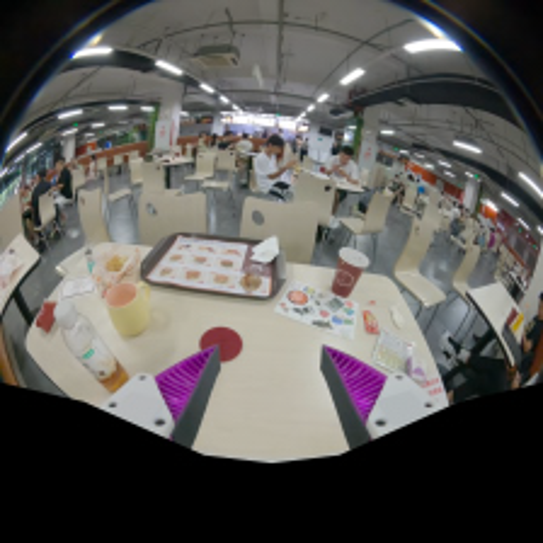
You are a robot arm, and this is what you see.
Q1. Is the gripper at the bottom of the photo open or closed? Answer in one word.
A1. Open

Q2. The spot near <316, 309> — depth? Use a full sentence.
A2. The distance from the camera to the spot near <316, 309> is 54.2 centimetres.

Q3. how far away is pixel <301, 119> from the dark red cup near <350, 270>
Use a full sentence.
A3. In the real scene, the dark red cup near <350, 270> and pixel <301, 119> are separated by 813.3 centimetres, point to point.

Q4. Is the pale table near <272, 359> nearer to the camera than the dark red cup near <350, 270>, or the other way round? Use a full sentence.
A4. The dark red cup near <350, 270> and the pale table near <272, 359> differ in depth, and the closer of them is the pale table.

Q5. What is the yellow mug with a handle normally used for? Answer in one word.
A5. Drinking

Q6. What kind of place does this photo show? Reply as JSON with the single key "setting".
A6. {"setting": "canteen"}

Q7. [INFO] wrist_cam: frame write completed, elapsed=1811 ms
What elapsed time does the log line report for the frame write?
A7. The log line reports an elapsed time of 1811 ms.

